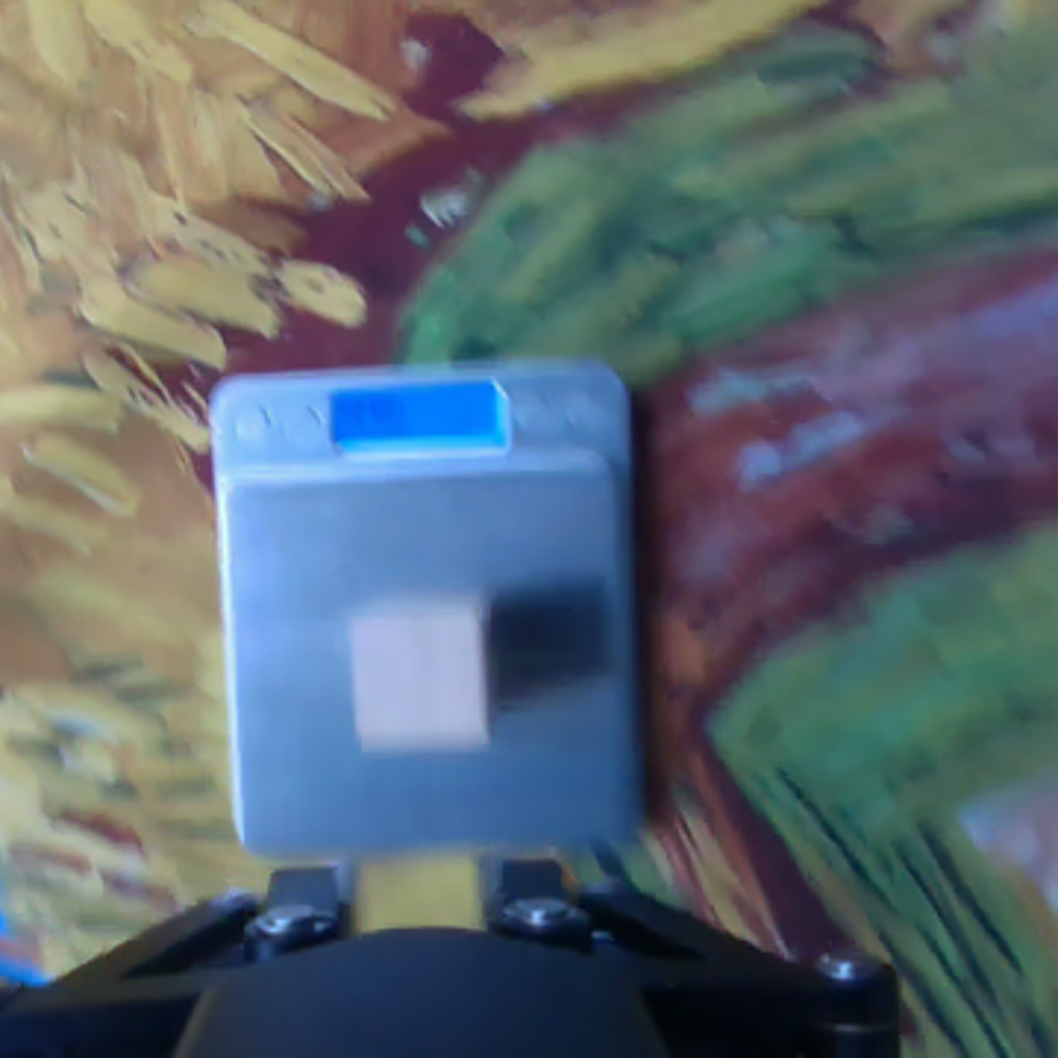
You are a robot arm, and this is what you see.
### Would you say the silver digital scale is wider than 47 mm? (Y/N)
Y

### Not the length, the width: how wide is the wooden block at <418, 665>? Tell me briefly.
Looks like 33 mm.

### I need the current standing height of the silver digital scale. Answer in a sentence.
It stands 18 mm high.

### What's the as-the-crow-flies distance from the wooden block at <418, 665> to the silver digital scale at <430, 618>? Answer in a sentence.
I get 12 mm.

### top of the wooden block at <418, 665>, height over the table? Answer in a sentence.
It reaches 19 mm.

